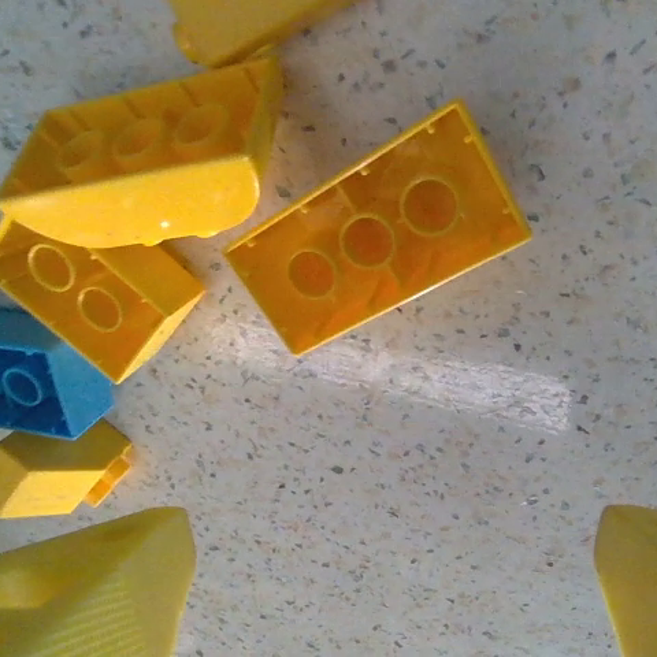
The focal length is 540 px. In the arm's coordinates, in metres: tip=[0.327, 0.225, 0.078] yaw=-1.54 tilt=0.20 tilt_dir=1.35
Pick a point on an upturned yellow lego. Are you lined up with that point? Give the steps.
Upturned yellow lego: pixel (377, 225)
Where the gripper would land: (437, 364)
Offset right in the image ≈ -0.012 m
Offset up in the image ≈ 0.043 m
Image right, in the arm's axes = (cos(yaw), sin(yaw)) = (cos(-1.54), sin(-1.54)) = (0.031, -1.000)
Image up, in the arm's axes = (-sin(yaw), cos(yaw)) = (1.000, 0.031)
Move = offset right × image right + offset up × image up = -0.012 × (0.031, -1.000) + 0.043 × (1.000, 0.031) = (0.043, 0.013) m
Goal = tip + move = (0.327, 0.225) + (0.043, 0.013) = (0.370, 0.238) m
Length of the move = √(0.043² + 0.013²) = 0.045 m
Lined up (within 0.02 m)? 0.045 ≥ 0.02, so no
